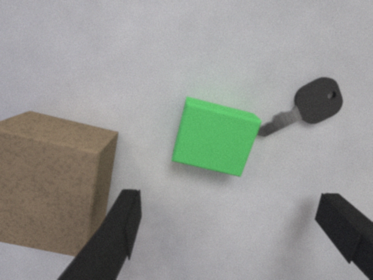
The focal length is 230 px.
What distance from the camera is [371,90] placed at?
0.112m

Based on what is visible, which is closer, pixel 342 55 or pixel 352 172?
pixel 342 55

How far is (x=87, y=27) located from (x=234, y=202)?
4.68 inches

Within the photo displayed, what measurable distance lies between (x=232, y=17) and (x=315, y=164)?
0.289 feet

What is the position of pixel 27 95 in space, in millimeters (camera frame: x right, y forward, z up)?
(-80, 116, 22)

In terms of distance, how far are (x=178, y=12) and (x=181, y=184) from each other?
0.287 ft

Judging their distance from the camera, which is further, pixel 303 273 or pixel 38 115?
pixel 303 273

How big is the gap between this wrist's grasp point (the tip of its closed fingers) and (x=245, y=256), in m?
0.055

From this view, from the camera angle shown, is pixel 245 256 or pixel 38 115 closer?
pixel 38 115

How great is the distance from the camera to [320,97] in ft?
0.363

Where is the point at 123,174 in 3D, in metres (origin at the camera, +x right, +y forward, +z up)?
(-0.036, 0.130, -0.019)

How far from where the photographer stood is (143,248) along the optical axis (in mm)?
149

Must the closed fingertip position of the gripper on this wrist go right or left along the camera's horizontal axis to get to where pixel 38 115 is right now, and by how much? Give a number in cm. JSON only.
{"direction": "left", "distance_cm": 9.6}

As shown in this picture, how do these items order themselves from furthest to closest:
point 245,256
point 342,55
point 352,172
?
point 245,256
point 352,172
point 342,55

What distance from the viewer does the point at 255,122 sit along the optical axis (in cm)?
10.2

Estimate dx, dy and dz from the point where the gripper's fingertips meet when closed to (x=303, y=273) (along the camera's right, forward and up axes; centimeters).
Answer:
(5.6, 3.5, -5.7)

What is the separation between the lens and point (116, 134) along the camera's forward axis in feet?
0.383

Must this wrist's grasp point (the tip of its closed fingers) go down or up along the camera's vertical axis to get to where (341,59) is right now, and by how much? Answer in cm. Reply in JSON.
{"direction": "up", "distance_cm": 7.1}

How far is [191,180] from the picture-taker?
131mm

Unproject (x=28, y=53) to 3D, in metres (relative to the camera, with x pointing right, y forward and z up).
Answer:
(-0.075, 0.108, 0.041)

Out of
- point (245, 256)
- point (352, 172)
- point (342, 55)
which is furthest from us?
point (245, 256)

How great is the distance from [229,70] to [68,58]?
0.077 metres

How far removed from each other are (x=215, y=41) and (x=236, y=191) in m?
0.082

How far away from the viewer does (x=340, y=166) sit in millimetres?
127

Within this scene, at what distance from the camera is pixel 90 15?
4.04 inches

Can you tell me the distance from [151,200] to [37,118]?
0.073m

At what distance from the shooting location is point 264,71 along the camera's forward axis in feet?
0.361
